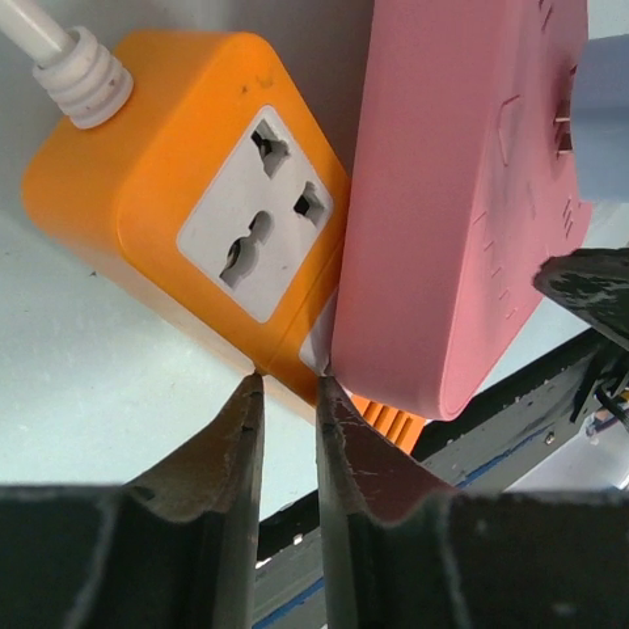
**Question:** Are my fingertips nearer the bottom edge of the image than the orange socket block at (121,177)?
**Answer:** yes

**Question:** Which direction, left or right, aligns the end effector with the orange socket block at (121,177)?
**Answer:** left

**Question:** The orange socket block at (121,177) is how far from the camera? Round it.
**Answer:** 9 centimeters

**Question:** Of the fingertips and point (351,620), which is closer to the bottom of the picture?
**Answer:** point (351,620)

